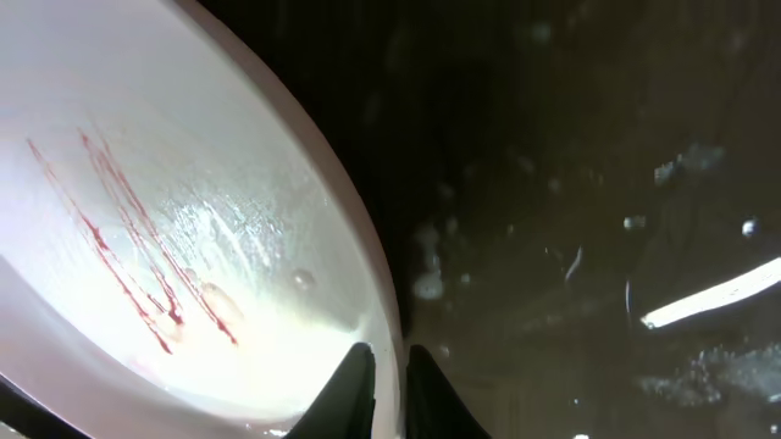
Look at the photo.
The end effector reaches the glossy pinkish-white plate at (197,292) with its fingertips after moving 0.056 metres left, 0.002 metres up and 0.025 metres forward.
